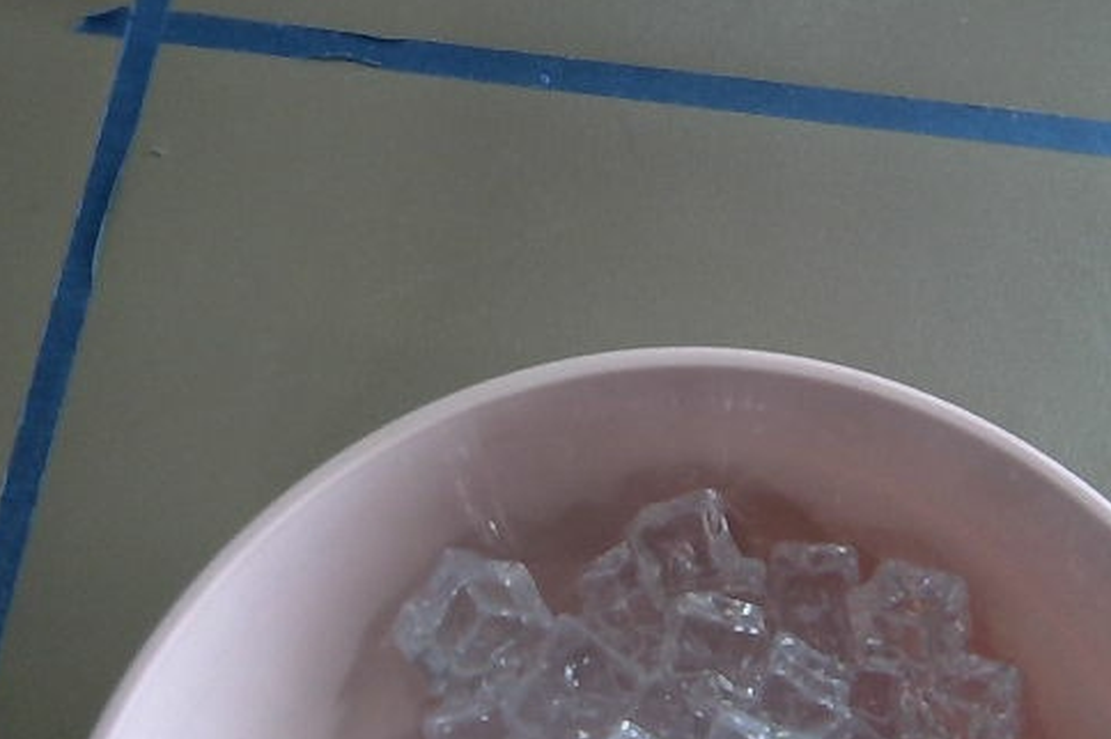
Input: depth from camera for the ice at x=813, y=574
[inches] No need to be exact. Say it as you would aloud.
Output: nine inches
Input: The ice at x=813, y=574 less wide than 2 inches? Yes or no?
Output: yes
